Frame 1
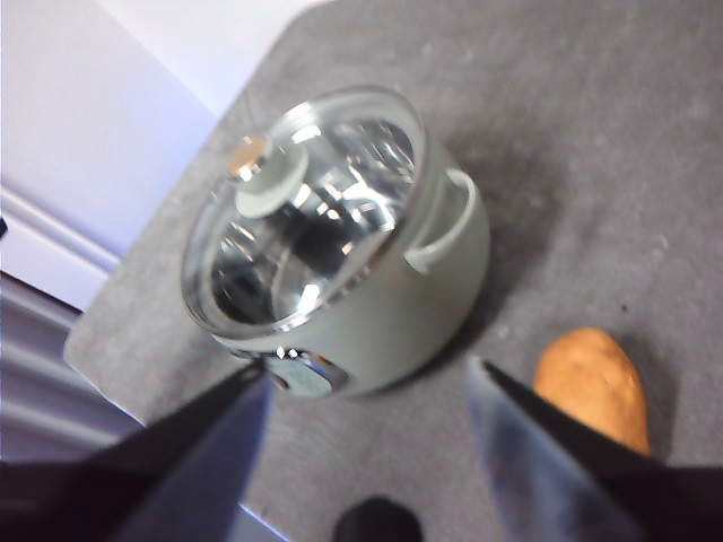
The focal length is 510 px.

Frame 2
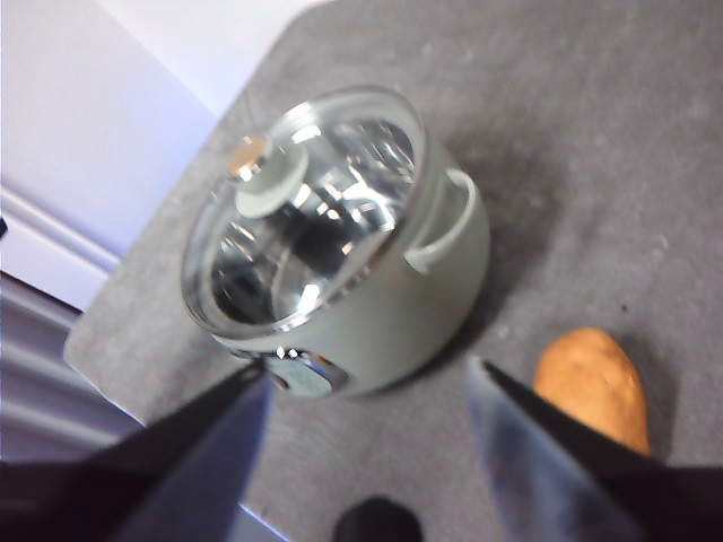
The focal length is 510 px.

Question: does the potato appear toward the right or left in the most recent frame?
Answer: right

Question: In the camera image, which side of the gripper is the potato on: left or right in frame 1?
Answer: right

